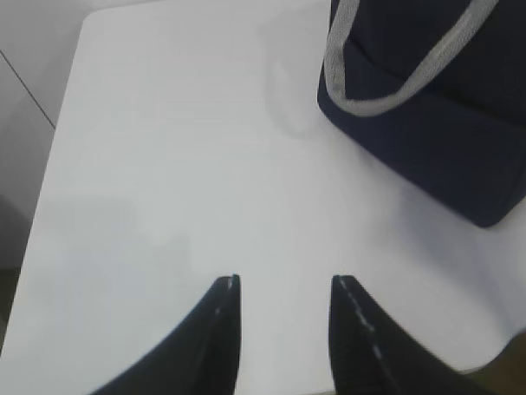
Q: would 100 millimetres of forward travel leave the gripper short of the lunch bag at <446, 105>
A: yep
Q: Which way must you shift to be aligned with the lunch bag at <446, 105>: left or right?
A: right
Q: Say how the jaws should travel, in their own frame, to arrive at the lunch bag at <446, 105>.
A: 120 millimetres right, 24 millimetres up, 219 millimetres forward
